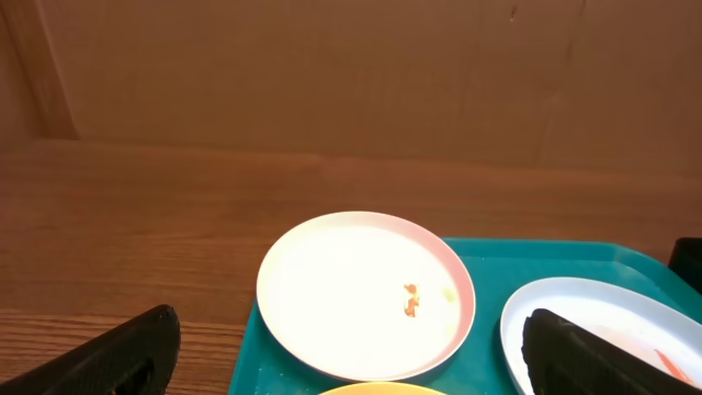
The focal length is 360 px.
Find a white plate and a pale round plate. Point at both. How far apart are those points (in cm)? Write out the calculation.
White plate: at (615, 313), depth: about 32.1 cm
Pale round plate: at (359, 264), depth: about 35.3 cm
Offset across the image: about 23.6 cm
Depth offset = 35.3 - 32.1 = 3.2 cm
Straight-line distance = sqrt(offset across the image^2 + depth offset^2) = sqrt(23.6^2 + 3.2^2) = 23.8 cm
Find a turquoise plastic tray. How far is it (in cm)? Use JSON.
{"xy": [506, 263], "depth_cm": 38.3}
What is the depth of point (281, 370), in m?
0.261
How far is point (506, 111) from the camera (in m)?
0.583
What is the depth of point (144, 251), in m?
0.372
